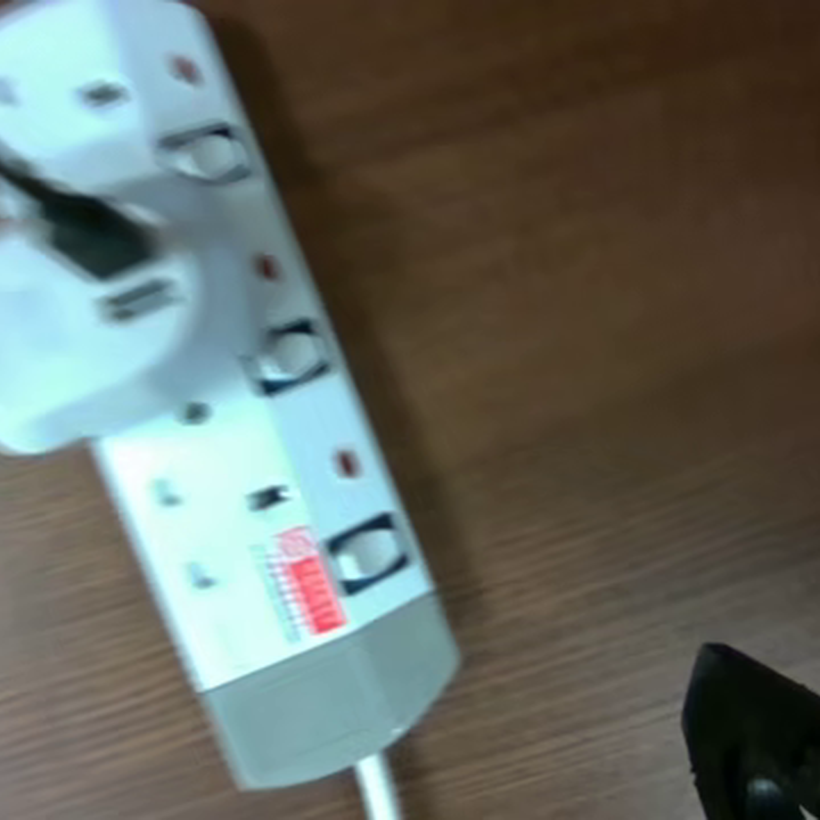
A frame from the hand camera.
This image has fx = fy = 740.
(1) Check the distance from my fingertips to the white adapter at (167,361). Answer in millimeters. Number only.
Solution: 81
